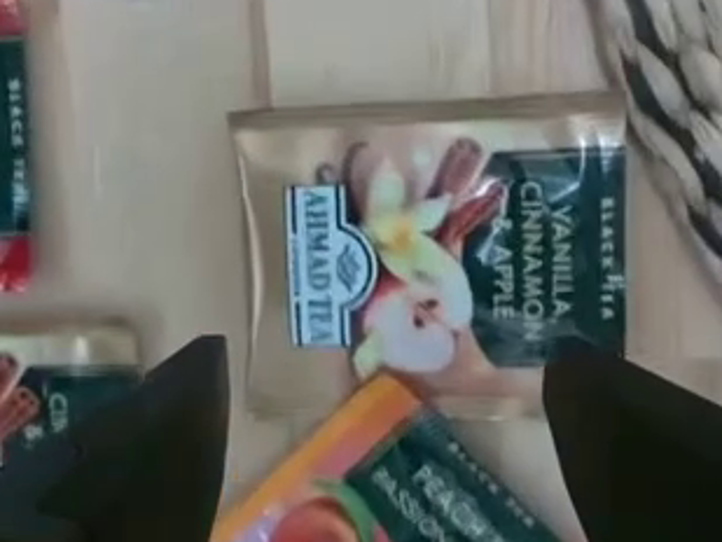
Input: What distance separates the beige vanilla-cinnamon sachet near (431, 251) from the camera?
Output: about 6.1 inches
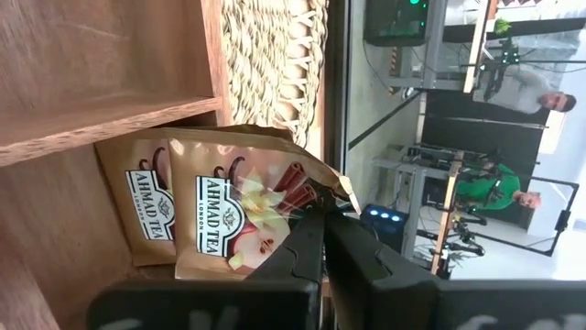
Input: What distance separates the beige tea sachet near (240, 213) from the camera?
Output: about 4.3 inches
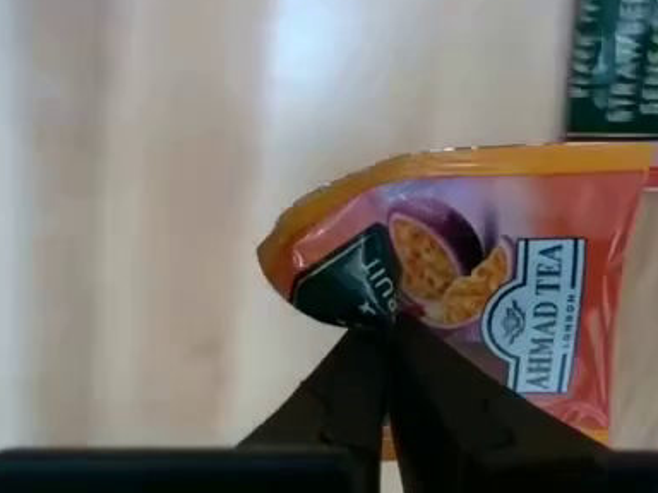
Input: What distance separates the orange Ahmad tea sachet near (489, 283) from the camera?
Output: about 4.0 inches
